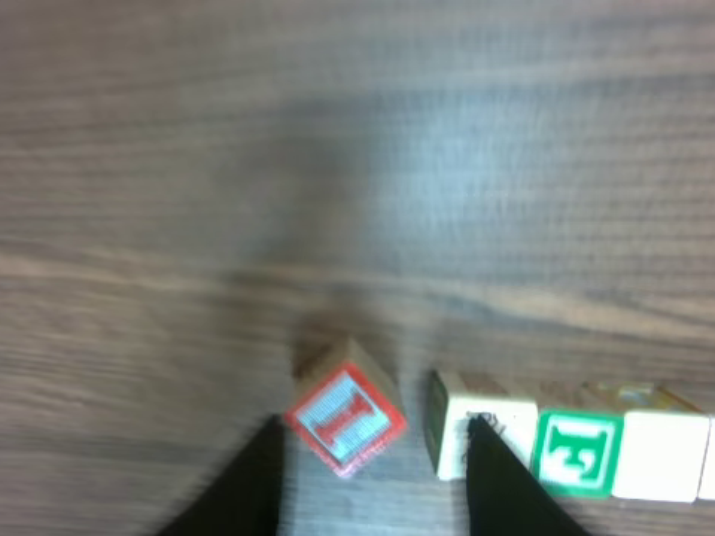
In a horizontally flipped, selfie-style version of this photo, is the green-bordered block at 578,434 on the right or left?
Answer: left
When adding a border on one side to centre the green-bordered block at 578,434, which side is left without a border, left or right?
Answer: left
